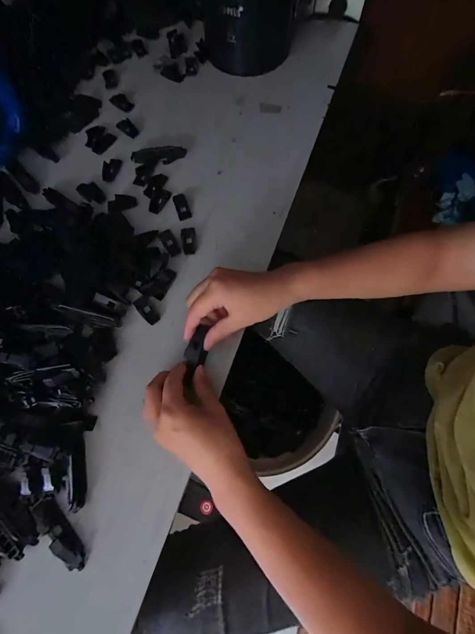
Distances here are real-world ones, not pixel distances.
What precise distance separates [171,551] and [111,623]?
86 millimetres

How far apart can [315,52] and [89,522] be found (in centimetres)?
80.7

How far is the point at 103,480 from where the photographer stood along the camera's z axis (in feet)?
1.040

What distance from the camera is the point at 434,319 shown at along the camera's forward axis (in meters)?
0.499

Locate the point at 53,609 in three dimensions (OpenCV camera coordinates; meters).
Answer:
(-0.178, 0.280, 0.289)

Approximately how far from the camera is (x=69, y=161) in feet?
1.425

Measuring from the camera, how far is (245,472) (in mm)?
273

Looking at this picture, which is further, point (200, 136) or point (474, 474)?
point (200, 136)

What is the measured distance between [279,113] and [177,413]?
476mm

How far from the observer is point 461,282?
31.6 cm

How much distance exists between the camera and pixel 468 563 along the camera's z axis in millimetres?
308

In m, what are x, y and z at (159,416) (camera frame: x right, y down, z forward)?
(-0.073, 0.091, 0.274)

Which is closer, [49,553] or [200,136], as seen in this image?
[49,553]

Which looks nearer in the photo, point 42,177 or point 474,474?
point 474,474

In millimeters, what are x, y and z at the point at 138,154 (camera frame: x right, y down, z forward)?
(-147, -240, 418)

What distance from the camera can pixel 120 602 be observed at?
0.294 meters

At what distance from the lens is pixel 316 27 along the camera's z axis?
52.6 centimetres

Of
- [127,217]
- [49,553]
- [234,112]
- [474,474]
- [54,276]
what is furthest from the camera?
[234,112]

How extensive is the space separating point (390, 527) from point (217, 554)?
0.223m

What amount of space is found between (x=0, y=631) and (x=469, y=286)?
0.575 metres

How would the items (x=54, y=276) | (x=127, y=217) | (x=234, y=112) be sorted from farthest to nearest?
(x=234, y=112) → (x=127, y=217) → (x=54, y=276)

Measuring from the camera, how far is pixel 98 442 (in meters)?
0.323

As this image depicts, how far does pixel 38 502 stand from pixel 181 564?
0.569 feet
